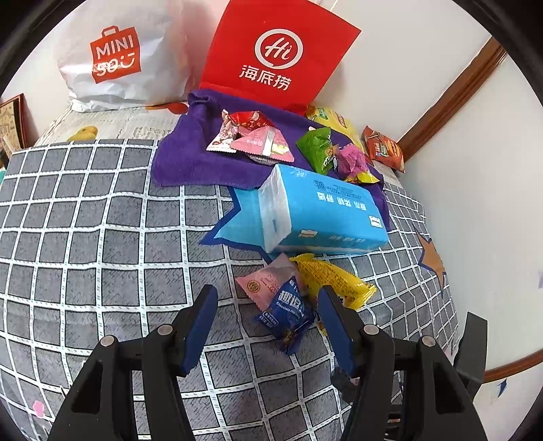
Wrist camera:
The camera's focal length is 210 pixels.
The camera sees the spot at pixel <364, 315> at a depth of 22.6 cm.
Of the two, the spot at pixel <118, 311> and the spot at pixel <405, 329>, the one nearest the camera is the spot at pixel <118, 311>.
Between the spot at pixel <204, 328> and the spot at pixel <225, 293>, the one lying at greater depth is the spot at pixel <225, 293>.
